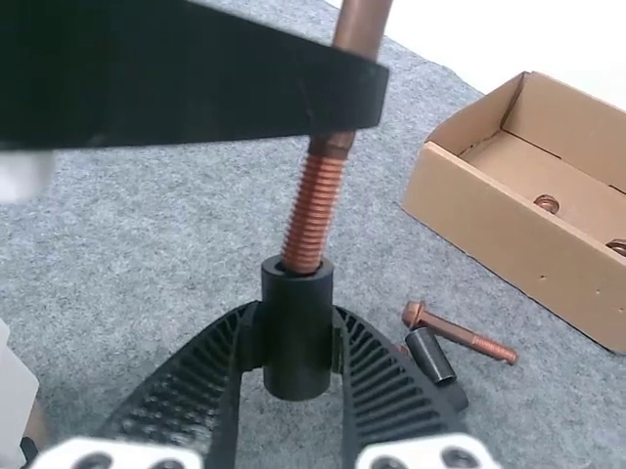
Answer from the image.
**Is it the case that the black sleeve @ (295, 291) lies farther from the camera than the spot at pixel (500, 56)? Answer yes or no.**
no

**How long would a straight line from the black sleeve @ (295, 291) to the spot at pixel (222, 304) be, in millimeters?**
187

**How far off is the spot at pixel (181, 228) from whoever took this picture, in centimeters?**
32.2

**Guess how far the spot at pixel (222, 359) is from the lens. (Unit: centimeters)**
10.1

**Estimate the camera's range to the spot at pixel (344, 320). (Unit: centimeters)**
12.2

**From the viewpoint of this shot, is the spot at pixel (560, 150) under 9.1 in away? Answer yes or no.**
no

